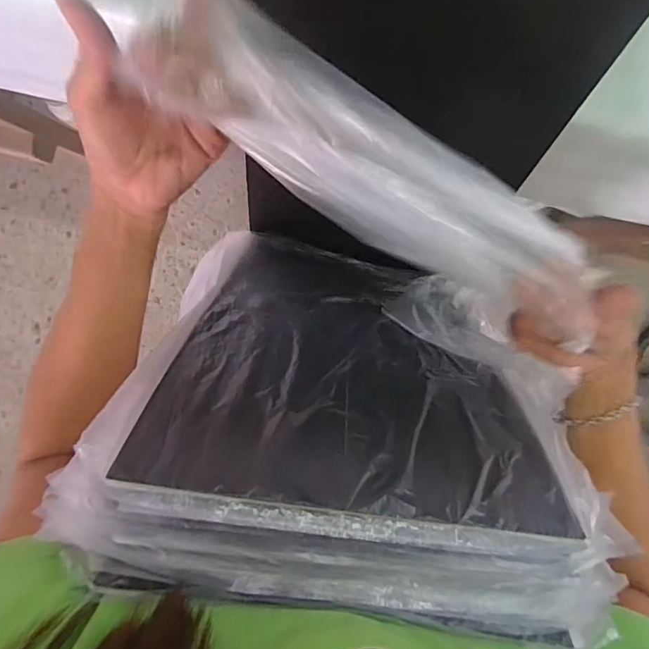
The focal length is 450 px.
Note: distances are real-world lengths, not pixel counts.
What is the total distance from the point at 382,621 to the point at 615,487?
22.1 centimetres

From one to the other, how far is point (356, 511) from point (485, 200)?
186 mm

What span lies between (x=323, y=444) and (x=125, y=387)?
0.119 metres

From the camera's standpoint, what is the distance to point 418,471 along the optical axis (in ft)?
0.865

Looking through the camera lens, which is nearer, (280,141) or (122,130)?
(280,141)

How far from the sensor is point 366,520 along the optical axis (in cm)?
23.6

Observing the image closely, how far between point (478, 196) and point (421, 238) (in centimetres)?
4.1

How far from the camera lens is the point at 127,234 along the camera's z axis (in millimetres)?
319

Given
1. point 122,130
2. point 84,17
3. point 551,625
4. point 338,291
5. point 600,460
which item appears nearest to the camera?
point 84,17

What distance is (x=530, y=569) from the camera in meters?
0.239

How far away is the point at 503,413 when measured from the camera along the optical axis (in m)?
0.322

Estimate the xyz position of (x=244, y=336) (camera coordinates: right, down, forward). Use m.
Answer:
(-0.061, 0.009, 0.355)

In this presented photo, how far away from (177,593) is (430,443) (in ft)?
0.524

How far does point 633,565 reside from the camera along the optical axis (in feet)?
1.105

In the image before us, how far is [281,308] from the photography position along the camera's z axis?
40.3 cm

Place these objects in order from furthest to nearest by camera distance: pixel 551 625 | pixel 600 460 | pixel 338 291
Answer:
pixel 338 291
pixel 600 460
pixel 551 625

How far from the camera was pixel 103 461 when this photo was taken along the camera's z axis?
234mm

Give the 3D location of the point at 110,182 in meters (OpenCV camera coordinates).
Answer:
(-0.135, -0.090, 0.298)

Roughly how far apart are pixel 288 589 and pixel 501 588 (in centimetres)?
11.5

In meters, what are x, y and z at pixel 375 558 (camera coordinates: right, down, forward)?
(0.027, 0.123, 0.237)

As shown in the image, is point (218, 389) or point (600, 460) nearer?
point (218, 389)

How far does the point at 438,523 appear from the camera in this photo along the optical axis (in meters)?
0.239

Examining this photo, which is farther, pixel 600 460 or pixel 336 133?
pixel 600 460
